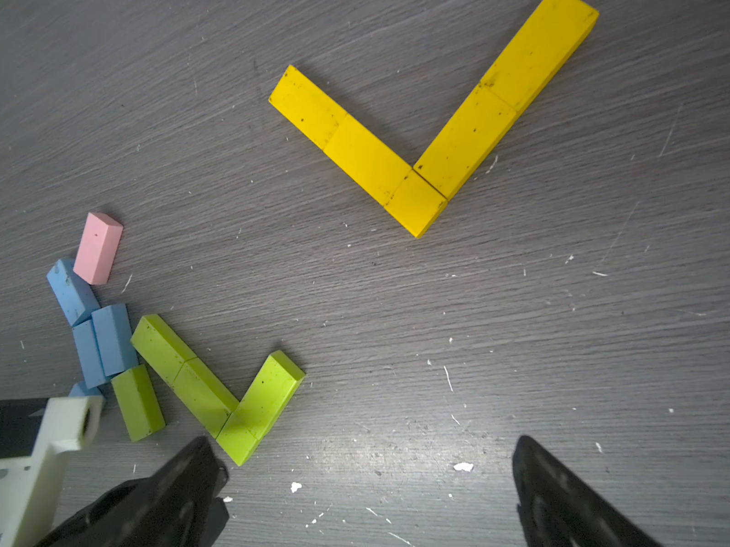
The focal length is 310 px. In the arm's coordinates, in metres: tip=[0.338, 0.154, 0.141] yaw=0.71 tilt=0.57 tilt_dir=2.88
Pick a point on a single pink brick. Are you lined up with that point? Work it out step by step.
Single pink brick: pixel (99, 249)
Spot straight below the gripper: (434, 354)
Gap right in the picture ≈ -0.322 m
Gap up in the picture ≈ 0.072 m
Picture right, in the arm's axes = (cos(yaw), sin(yaw)) = (cos(0.71), sin(0.71)) = (0.758, 0.652)
Picture up, in the arm's axes = (-sin(yaw), cos(yaw)) = (-0.652, 0.758)
Move = gap right × picture right + gap up × picture up = -0.322 × (0.758, 0.652) + 0.072 × (-0.652, 0.758) = (-0.291, -0.155) m
New position = tip + move = (0.338, 0.154) + (-0.291, -0.155) = (0.047, -0.001) m
Length of the move = √((-0.291)² + (-0.155)²) = 0.330 m
Lined up (within 0.02 m)? 0.330 ≥ 0.02, so no
